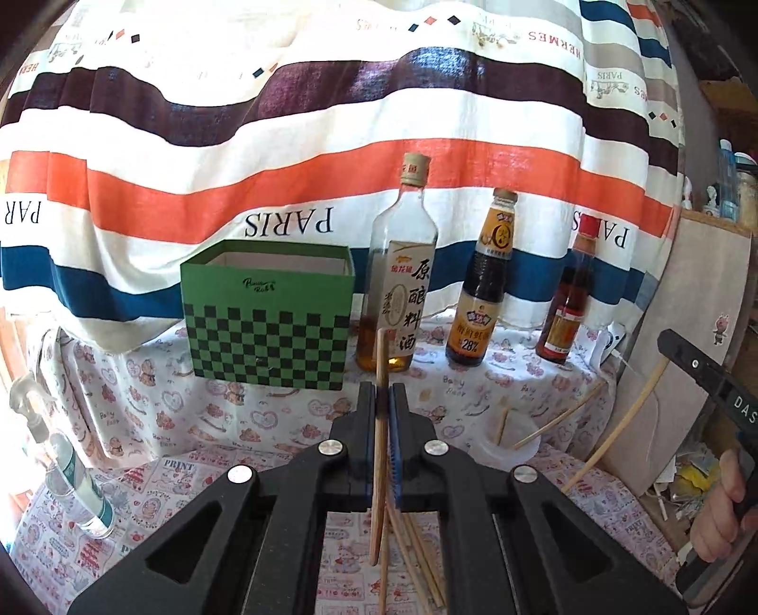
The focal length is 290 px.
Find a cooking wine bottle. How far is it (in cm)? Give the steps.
Location: (401, 279)
Endpoints: (368, 259), (432, 267)
Size in pixels = sqrt((432 - 368)**2 + (267 - 259)**2) = 64 px
Real size ~ 7.1 cm
Distance = focal length * real size / size in pixels = 290 * 7.1 / 64 = 32.2 cm
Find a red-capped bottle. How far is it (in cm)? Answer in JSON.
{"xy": [566, 303], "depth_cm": 40.0}
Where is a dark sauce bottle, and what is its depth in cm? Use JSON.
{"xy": [483, 289], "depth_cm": 35.5}
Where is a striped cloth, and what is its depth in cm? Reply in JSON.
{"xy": [332, 118], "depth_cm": 28.9}
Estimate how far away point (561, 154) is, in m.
0.268
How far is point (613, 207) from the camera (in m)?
0.322
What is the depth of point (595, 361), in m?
0.423
